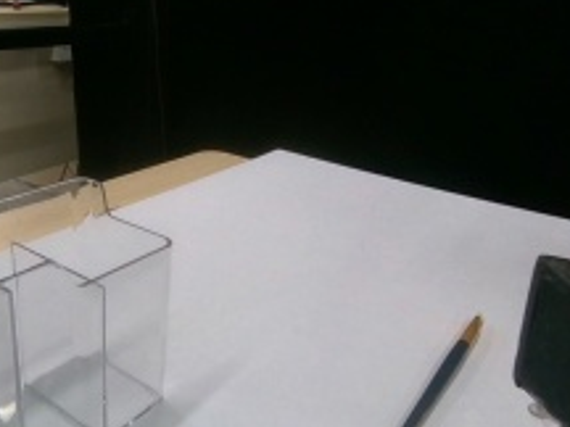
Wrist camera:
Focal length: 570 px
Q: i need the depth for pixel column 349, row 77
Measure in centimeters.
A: 131.3 cm
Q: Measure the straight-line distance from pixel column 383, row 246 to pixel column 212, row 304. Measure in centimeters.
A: 17.3 cm
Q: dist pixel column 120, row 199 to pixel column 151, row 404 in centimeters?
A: 34.0 cm
